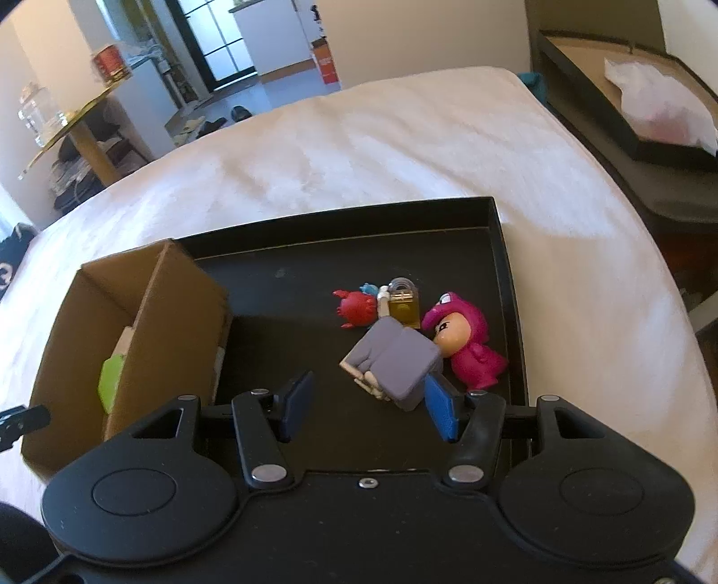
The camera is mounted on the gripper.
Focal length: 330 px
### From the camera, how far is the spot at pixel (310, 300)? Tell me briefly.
Roughly 0.279 metres.

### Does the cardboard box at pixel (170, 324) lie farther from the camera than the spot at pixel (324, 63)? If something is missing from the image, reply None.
no

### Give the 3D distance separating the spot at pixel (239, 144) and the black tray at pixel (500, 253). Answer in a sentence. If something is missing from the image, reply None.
They're about 0.510 metres apart.

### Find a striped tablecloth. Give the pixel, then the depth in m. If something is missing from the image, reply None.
None

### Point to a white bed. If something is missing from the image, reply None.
(359, 148)

